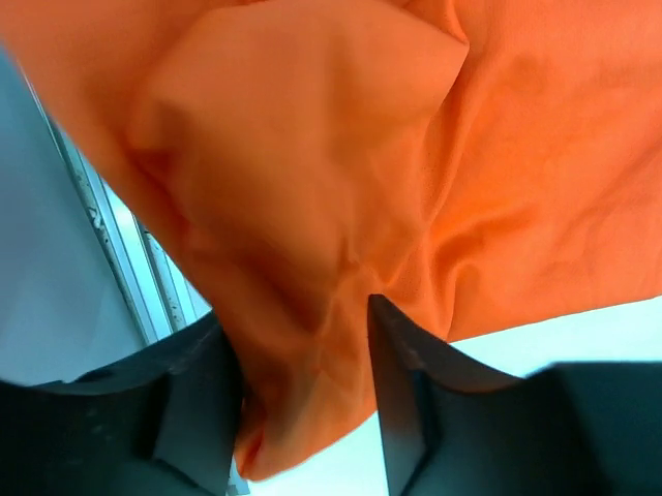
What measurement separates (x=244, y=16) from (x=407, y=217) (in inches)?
3.51

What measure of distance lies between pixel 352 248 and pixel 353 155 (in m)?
0.03

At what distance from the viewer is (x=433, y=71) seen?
142mm

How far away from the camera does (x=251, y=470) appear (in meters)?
0.13

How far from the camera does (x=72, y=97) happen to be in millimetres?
123

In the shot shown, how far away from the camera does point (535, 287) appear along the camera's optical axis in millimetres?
194

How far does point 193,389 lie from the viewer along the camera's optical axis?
0.09 m

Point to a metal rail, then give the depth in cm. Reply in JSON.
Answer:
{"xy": [124, 269], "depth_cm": 22.0}

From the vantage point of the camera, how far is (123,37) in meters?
0.12

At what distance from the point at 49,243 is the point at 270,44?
0.479ft

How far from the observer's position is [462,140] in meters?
0.16

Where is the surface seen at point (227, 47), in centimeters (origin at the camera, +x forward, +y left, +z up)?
(12.3, 3.0, 6.4)

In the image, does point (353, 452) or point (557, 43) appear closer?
point (557, 43)

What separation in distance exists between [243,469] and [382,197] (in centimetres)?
10.8

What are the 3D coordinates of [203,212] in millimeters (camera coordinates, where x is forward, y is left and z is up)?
(130, 40, 14)

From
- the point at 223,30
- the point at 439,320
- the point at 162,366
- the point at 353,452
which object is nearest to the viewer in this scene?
the point at 162,366

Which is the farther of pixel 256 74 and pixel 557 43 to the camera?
pixel 557 43

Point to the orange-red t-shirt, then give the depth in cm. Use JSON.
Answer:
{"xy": [310, 186], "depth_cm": 13.7}

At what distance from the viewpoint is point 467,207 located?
17.8 centimetres
